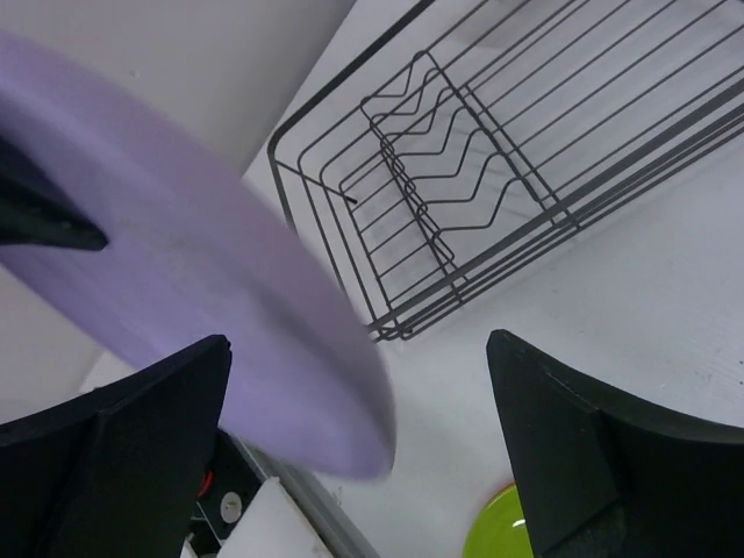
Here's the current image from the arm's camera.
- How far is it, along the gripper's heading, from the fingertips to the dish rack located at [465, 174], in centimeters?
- Close to 28.4 centimeters.
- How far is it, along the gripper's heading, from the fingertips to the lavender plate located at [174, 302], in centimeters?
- Close to 3.6 centimeters.
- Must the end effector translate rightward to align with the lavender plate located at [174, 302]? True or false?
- False
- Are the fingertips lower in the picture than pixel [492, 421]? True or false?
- False.
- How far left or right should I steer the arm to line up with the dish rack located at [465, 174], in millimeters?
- Approximately 95 millimeters right.
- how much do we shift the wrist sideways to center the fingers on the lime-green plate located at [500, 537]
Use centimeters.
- For the lime-green plate located at [500, 537]: 9.2 centimeters right.
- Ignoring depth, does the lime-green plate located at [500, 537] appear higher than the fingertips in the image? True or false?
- False.
